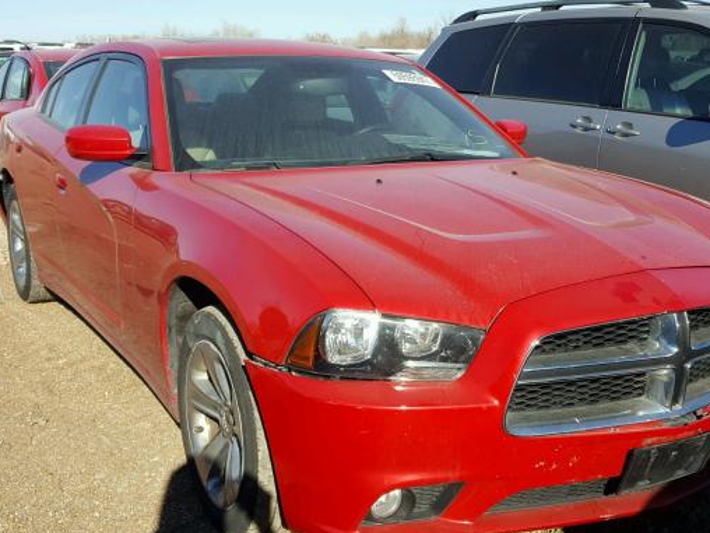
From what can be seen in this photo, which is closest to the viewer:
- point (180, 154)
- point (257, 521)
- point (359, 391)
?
point (359, 391)

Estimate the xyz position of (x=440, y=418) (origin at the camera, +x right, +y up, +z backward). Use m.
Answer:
(0.22, -0.39, -2.09)

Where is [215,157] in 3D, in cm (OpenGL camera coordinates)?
(-54, 43, -328)

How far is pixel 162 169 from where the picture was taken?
3.22 meters

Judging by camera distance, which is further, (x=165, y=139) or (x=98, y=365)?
(x=98, y=365)

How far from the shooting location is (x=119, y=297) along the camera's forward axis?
3.43 meters

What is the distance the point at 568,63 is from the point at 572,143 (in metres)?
0.69

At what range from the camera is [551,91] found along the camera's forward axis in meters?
6.02

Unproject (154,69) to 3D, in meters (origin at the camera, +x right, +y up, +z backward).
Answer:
(-0.85, 0.83, -3.57)

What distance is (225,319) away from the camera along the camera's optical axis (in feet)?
8.38

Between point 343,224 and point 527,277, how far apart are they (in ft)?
2.03

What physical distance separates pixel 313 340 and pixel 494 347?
1.55 ft

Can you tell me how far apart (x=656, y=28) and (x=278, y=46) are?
280cm

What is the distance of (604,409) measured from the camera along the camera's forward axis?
7.36 ft

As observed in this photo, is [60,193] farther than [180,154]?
Yes

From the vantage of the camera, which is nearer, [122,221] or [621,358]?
[621,358]

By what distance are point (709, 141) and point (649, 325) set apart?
9.95ft

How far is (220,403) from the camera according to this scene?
2.70 meters

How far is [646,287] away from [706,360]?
0.32 metres

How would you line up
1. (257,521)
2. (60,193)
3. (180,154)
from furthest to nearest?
(60,193)
(180,154)
(257,521)

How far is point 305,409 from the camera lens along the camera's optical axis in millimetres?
2172

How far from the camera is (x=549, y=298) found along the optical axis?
86.9 inches

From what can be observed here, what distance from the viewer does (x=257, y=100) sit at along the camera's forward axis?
3.57 m
